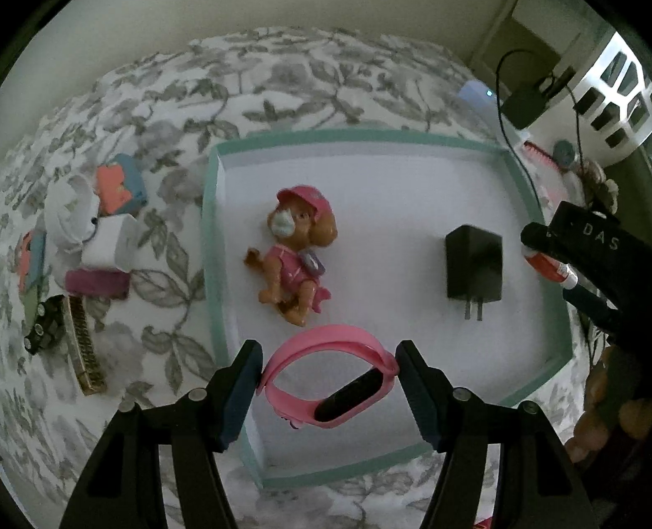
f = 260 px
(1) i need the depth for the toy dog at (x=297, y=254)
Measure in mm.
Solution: 149
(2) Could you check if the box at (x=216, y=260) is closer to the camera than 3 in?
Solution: no
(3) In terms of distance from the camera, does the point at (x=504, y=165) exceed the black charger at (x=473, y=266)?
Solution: yes
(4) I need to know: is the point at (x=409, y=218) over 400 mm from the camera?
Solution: no
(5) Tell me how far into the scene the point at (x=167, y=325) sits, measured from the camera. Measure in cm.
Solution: 15.2
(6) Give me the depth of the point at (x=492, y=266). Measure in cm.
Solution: 16.0
